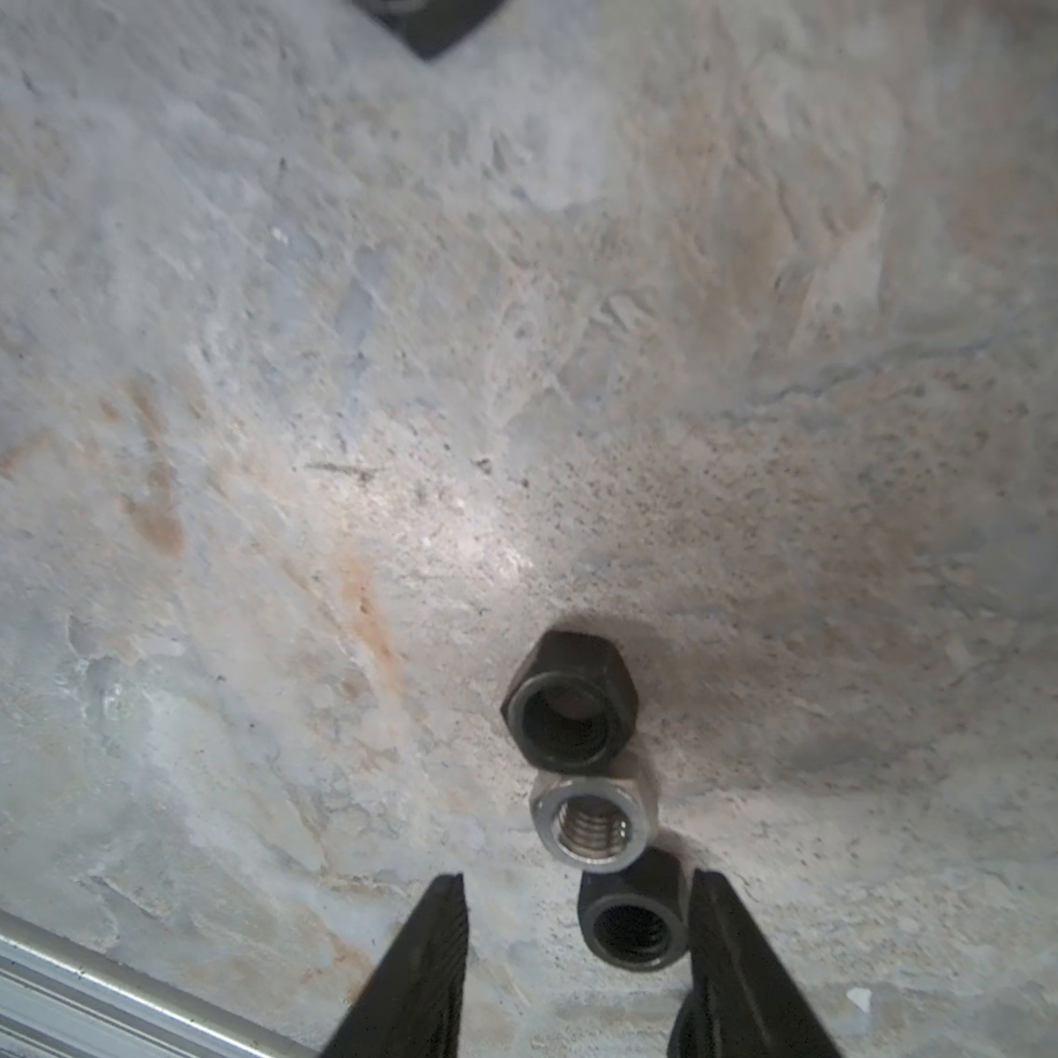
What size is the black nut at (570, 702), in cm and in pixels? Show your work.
Actual size ≈ 2.1 cm
Edge pixels: (510, 690), (636, 716)
Size in pixels = √((636 - 510)² + (716 - 690)²) = 129 px
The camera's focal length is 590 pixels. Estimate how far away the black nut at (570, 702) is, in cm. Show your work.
Depth = focal length × actual size / size in pixels = 590 × 2.1 / 129 = 9.6 cm
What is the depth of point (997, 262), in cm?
7.6
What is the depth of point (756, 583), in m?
0.097
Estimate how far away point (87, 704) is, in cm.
13.2
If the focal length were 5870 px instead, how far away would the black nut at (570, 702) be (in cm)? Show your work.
Depth = focal length × actual size / size in pixels = 5870 × 2.1 / 129 = 95.6 cm
